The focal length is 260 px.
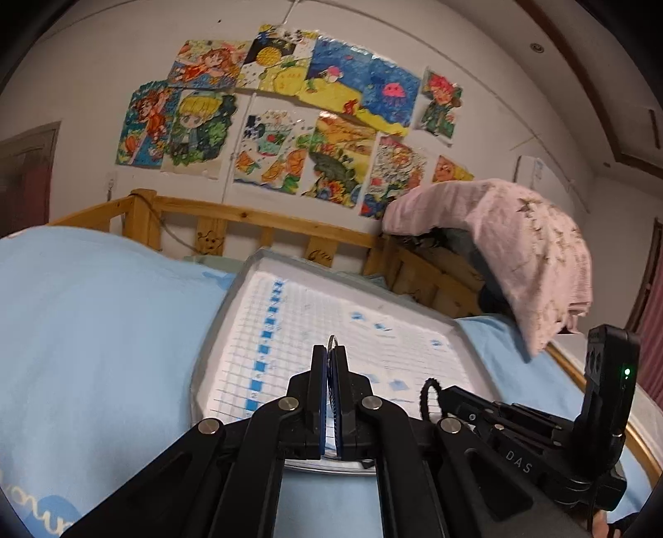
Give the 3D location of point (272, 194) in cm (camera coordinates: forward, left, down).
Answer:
(93.6, 21.6, -36.6)

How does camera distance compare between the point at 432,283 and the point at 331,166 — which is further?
the point at 331,166

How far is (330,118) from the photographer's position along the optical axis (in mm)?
846

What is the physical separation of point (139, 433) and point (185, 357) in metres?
0.077

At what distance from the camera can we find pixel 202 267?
0.296 m

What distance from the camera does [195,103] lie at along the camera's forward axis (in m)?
0.686

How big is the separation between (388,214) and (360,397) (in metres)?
0.963

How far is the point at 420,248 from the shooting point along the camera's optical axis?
0.914m

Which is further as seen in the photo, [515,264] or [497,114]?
[497,114]

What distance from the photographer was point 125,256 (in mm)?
197

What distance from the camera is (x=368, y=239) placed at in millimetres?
1065

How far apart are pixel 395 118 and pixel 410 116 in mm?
82

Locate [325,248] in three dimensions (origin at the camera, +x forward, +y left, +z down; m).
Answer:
(1.034, 0.007, -0.164)

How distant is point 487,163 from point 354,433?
1.522 metres

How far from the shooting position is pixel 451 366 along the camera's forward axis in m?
0.338

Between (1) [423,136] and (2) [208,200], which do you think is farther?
(1) [423,136]

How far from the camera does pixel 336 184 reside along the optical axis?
97.6 centimetres

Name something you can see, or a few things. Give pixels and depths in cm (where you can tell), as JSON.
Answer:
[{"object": "light blue bed sheet", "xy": [95, 315]}, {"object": "shallow white tray", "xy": [232, 290], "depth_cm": 23.8}, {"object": "thin wire ring", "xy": [332, 342]}, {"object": "black braided bracelet", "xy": [424, 393]}]
